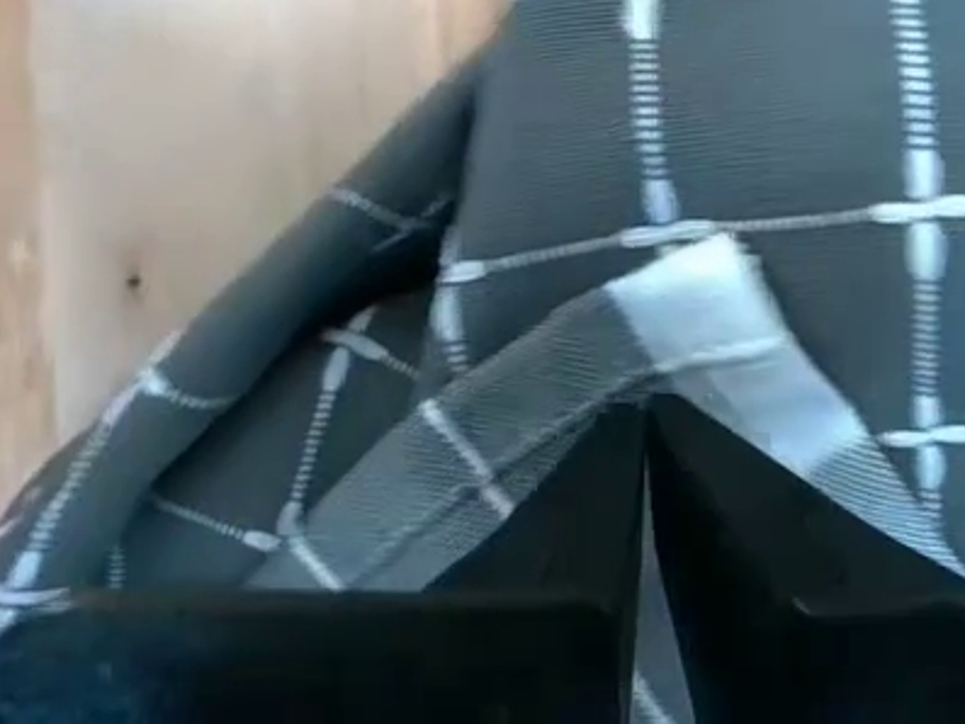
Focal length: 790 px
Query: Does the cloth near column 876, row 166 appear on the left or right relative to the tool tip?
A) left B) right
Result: B
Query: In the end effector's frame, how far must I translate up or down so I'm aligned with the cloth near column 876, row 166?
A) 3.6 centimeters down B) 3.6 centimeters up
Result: B
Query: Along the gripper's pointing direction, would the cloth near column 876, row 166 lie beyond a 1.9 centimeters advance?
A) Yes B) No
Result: B
